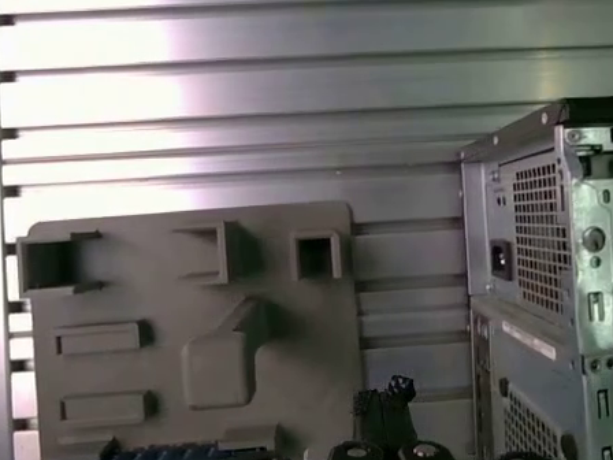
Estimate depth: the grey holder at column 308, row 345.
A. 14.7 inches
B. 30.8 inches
A.
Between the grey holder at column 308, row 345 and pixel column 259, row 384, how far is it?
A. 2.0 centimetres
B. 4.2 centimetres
B.
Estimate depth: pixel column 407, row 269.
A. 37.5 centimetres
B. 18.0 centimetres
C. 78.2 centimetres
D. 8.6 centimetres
A.
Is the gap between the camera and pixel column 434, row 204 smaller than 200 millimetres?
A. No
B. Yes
A.
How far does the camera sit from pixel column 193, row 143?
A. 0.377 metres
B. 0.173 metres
A.
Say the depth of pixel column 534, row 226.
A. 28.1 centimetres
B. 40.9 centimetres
A.
